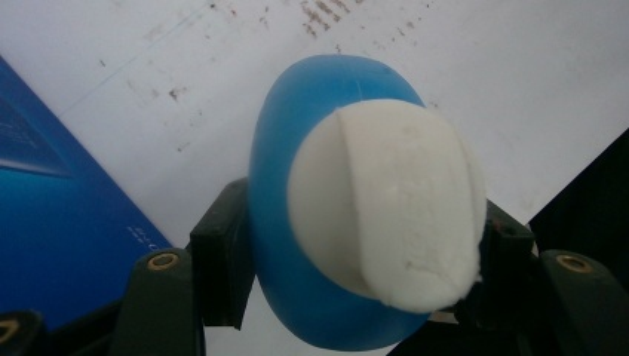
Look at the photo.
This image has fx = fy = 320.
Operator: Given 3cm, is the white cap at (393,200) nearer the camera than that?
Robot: no
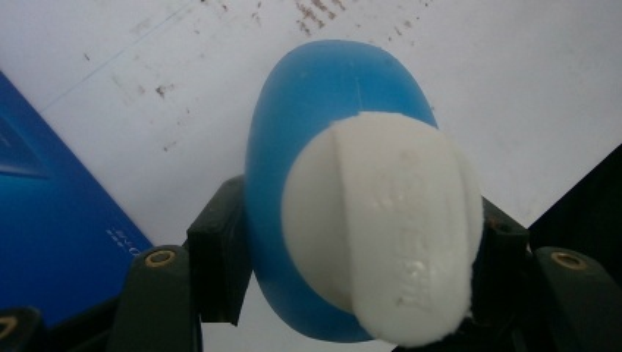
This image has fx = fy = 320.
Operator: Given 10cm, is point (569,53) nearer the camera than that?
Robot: no
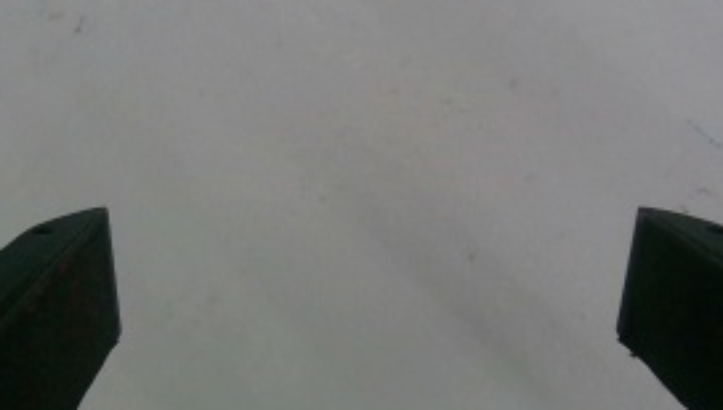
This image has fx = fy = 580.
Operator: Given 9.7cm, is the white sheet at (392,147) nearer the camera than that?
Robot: no
